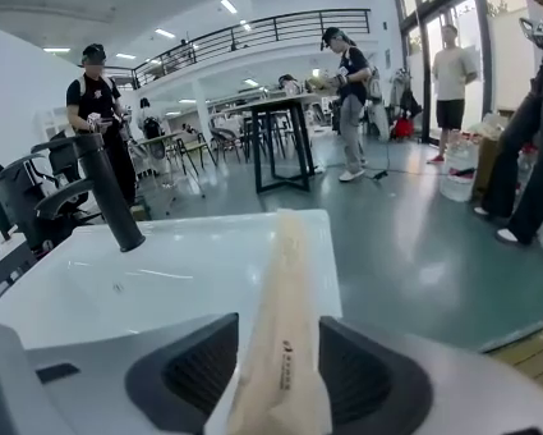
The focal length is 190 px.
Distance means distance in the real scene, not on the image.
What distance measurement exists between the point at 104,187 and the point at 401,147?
361.1 centimetres

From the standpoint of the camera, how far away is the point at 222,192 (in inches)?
76.18

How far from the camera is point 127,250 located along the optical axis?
266mm

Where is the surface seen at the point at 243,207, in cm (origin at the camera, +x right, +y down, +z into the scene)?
(-22.7, -7.7, 154.4)

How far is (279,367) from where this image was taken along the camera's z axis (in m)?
0.11

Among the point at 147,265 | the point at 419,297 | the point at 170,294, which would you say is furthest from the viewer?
the point at 419,297

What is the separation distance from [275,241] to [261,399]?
16.0 centimetres

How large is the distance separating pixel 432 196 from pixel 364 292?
1136mm

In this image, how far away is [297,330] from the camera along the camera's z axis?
13.1 cm

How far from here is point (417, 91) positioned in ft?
9.57

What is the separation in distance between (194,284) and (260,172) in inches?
59.80

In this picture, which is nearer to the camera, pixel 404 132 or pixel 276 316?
pixel 276 316

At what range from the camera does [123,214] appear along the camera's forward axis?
0.25 m

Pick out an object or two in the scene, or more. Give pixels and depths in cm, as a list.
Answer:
- packet (285, 275): 18.1 cm

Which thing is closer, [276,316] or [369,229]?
[276,316]

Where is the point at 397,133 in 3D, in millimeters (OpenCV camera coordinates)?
(2531, -1704, 3283)

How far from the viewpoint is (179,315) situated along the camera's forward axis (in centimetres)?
17.3

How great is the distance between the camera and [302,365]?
107 mm
